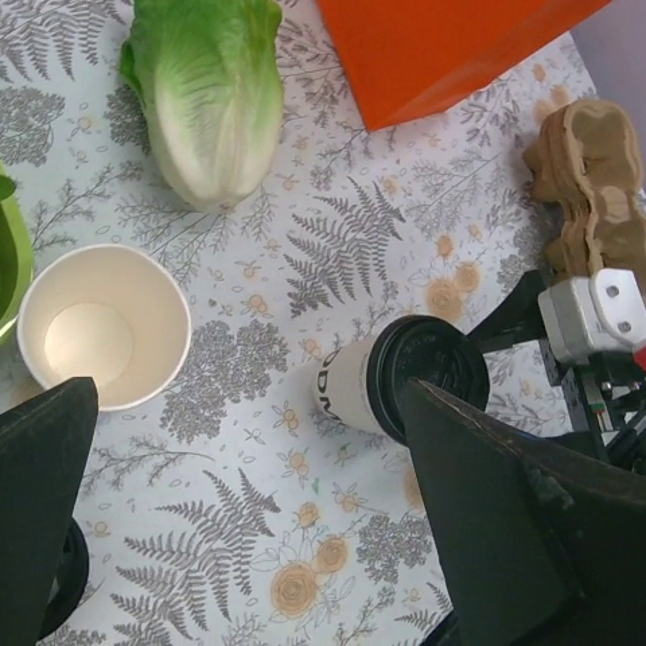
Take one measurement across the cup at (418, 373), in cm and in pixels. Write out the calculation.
Physical span ≈ 11.8 cm
Opposite edges: (328, 414), (476, 348)
Span in the image = sqrt((476 - 328)^2 + (414 - 348)^2) = 162 px
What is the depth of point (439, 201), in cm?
52.0
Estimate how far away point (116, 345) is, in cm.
36.0
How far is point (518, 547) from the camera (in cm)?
8.6
